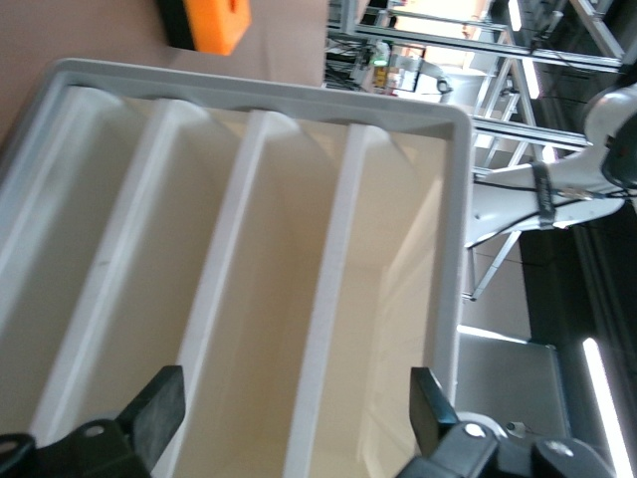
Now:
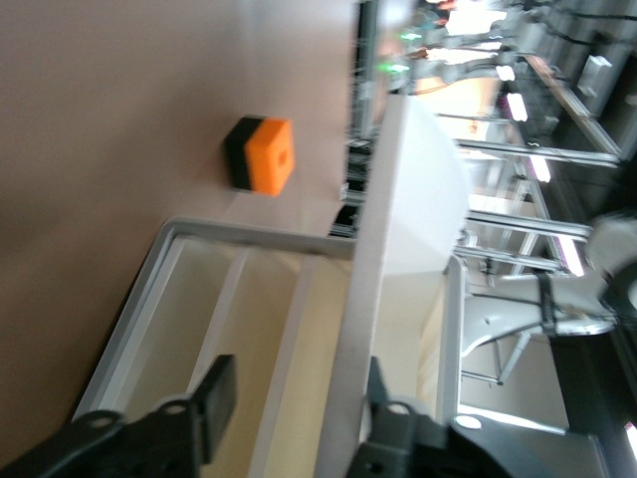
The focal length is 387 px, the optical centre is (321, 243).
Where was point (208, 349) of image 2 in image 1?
[113, 233]
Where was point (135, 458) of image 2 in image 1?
on the gripper
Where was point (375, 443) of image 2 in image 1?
on the gripper
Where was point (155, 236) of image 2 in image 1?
[36, 82]
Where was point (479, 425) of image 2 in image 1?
on the gripper
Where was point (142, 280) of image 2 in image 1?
[19, 142]
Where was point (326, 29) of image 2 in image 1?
out of view
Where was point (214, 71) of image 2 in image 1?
out of view
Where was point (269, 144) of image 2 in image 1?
out of view
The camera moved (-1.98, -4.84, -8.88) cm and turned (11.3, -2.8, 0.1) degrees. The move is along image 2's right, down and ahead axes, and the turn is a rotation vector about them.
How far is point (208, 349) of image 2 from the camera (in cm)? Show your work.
Same point in image 1: (113, 233)
Lens distortion: small
Without the rotation = (113, 233) rotated by (-11.3, 2.8, -0.1) degrees = (134, 310)
Shift in x = 134 - 208 = -74 px
Pixels from centre = 134 - 321 = -187 px
Depth = (focal length * move right - pixels from centre * move ahead) / shift = (387 * (-1.98) - (-187) * (-8.88)) / (-74) = (-766.26 - 1660.56) / (-74) = -2426.82 / (-74) = 32.8 cm
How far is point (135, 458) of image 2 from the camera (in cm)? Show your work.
Same point in image 1: it moves with the camera, so can't triangulate
Depth ≈ 10.4 cm
